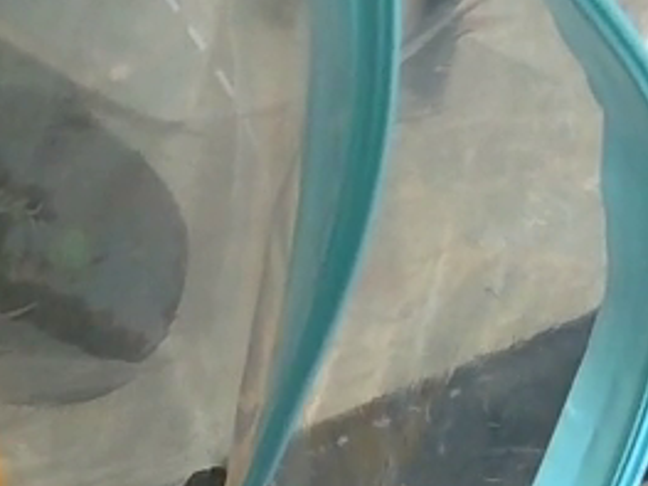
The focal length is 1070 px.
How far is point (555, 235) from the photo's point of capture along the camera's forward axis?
45.3cm

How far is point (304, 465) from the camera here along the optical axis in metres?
0.391

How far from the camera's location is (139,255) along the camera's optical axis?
322 millimetres

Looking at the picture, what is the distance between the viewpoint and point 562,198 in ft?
1.483

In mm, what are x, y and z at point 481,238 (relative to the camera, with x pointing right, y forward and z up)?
(63, 432, 1)

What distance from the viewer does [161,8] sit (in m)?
0.317

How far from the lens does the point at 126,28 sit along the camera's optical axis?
1.026 feet

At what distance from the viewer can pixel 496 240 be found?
43.7 centimetres

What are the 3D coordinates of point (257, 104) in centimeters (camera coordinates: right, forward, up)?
(-2.1, 33.8, 4.2)

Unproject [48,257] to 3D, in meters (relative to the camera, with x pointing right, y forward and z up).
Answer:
(-0.079, 0.301, -0.004)

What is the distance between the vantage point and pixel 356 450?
40.7cm

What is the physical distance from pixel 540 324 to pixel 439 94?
4.39 inches

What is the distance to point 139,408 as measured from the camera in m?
0.332
